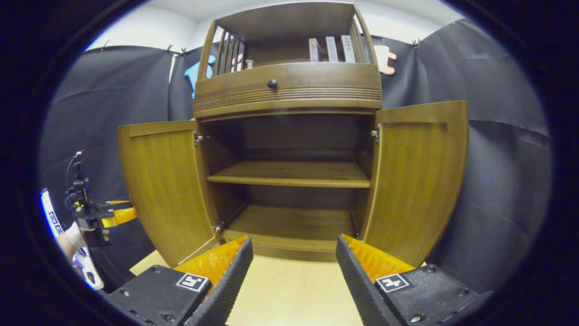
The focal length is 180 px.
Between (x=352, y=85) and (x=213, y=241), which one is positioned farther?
(x=213, y=241)

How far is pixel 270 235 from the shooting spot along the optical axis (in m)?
0.65

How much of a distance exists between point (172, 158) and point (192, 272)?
1.528 feet

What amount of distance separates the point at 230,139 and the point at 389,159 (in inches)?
24.74

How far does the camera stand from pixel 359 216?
565 mm

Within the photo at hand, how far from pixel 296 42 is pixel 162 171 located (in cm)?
95.0

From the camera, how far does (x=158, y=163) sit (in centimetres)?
37.7

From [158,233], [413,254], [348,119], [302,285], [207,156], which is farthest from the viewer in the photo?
[348,119]

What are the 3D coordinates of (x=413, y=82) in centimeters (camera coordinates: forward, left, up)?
(80.4, -82.2, 63.6)

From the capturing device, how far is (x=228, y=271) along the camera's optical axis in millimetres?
84

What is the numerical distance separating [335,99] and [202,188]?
0.54 metres

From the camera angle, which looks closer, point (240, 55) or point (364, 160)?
point (364, 160)

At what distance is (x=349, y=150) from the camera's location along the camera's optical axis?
30.51 inches

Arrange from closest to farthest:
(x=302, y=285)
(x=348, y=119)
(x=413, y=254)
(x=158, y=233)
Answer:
1. (x=413, y=254)
2. (x=158, y=233)
3. (x=302, y=285)
4. (x=348, y=119)

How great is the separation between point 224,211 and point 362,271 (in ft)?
2.36

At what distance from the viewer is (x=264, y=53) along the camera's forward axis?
0.78m

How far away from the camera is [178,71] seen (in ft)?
3.01

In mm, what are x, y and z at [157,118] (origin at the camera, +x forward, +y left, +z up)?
(851, 874, 351)

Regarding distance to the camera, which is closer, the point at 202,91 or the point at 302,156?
the point at 202,91

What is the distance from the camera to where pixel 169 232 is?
1.309 feet

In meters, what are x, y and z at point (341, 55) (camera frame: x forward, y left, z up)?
(0.599, -0.225, 0.552)

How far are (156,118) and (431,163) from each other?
1.32 metres

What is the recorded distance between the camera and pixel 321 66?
15.74 inches
